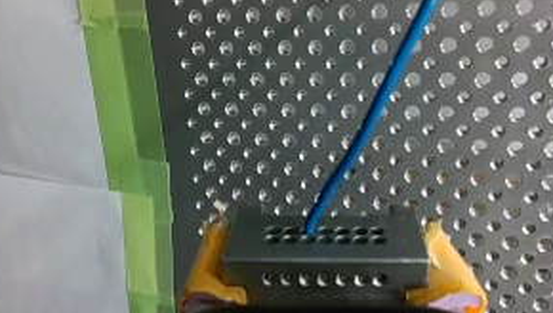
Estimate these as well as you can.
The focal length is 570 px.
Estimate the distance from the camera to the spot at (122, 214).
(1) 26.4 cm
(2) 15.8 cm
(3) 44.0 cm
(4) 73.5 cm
(3) 44.0 cm
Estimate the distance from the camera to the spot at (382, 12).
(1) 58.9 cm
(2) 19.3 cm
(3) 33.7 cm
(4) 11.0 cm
(3) 33.7 cm
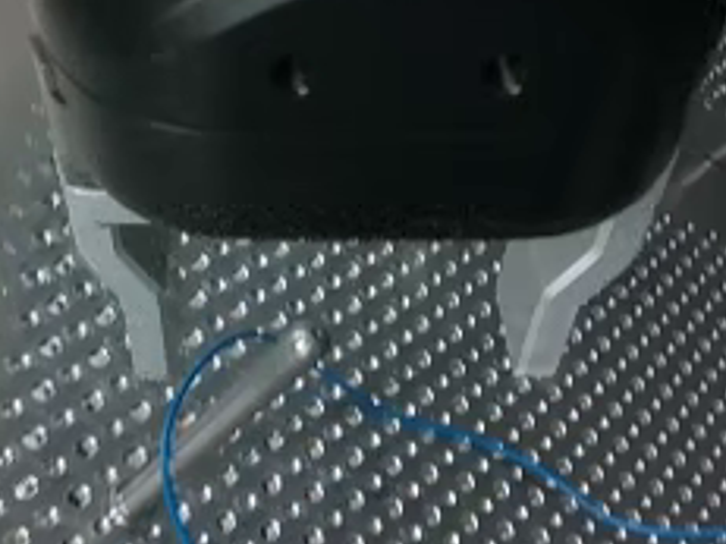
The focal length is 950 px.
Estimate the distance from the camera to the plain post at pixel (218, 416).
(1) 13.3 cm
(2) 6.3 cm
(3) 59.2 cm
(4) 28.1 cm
(4) 28.1 cm
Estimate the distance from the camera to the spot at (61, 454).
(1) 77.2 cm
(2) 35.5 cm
(2) 35.5 cm
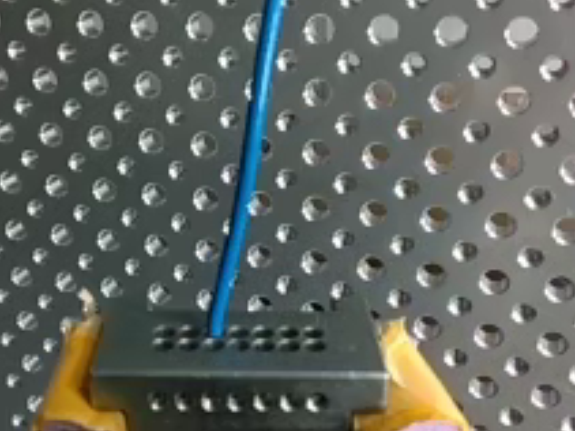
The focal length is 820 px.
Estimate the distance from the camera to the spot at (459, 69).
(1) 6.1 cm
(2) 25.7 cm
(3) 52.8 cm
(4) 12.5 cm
(2) 25.7 cm
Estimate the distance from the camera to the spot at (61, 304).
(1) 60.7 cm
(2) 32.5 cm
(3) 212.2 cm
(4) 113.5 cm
(2) 32.5 cm
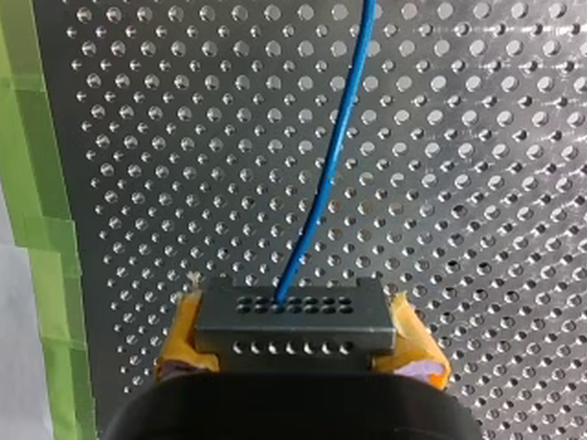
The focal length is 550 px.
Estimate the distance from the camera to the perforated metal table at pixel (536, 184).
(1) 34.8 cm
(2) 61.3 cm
(1) 34.8 cm
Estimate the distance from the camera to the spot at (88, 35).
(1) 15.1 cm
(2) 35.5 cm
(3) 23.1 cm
(2) 35.5 cm
